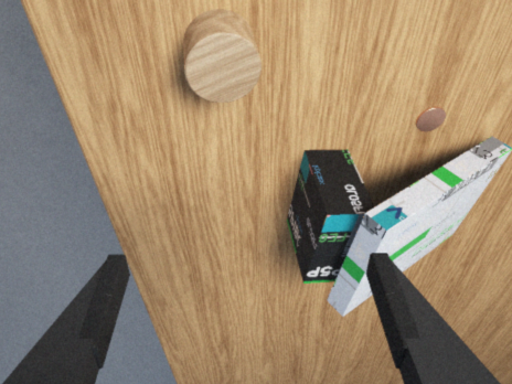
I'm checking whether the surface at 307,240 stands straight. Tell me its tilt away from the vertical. 0 degrees
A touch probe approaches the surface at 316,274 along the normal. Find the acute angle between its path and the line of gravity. 0 degrees
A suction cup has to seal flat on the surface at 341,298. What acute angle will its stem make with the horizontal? 30 degrees
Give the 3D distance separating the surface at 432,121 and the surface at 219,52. 160 mm
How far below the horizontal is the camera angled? 43 degrees
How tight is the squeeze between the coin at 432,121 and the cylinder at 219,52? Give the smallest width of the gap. 122 mm
